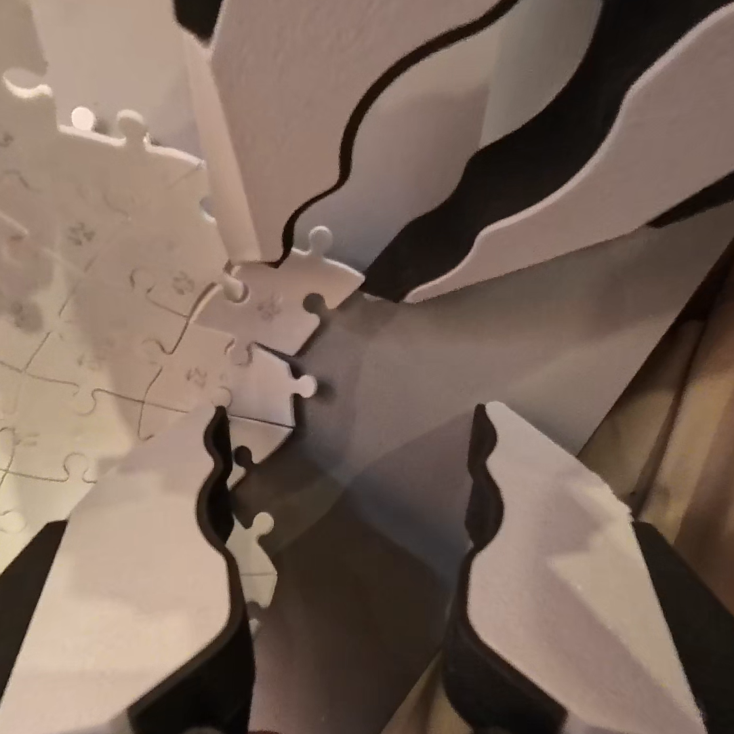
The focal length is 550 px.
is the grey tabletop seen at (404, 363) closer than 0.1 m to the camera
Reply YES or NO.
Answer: NO.
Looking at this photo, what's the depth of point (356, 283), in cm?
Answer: Approximately 13.8 cm.
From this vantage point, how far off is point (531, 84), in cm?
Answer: Approximately 14.8 cm.
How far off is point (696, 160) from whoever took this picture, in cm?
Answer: Approximately 8.0 cm.
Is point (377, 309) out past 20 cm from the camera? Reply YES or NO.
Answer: NO.
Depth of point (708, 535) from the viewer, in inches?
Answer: Approximately 6.3 in.
